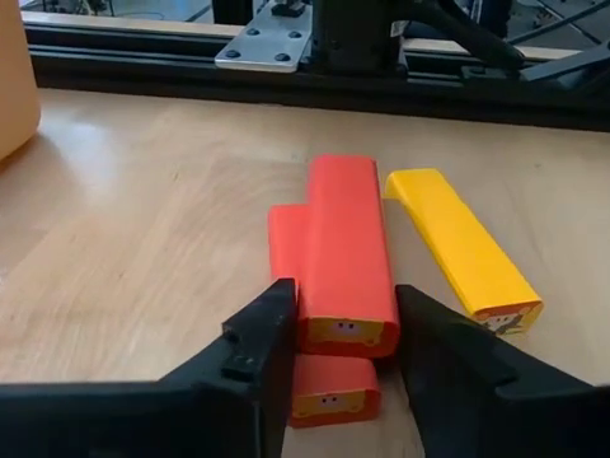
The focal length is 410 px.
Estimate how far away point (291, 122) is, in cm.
23.2
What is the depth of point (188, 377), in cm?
6.0
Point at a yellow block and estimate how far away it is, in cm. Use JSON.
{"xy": [500, 299], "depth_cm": 11.4}
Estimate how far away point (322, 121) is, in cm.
23.4
